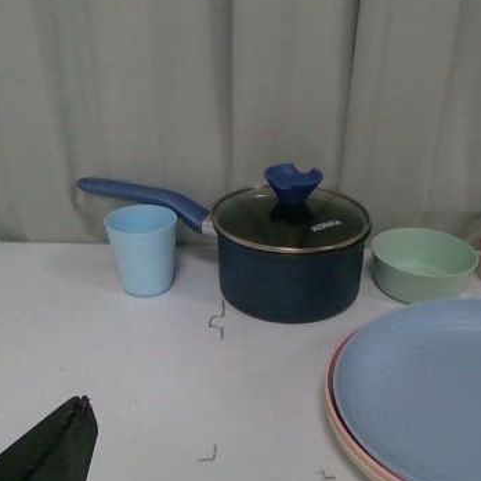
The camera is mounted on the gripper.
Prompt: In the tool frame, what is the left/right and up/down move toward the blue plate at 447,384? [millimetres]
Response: right 155 mm; down 244 mm

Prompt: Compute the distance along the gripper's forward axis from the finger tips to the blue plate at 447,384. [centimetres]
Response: 29.3 cm

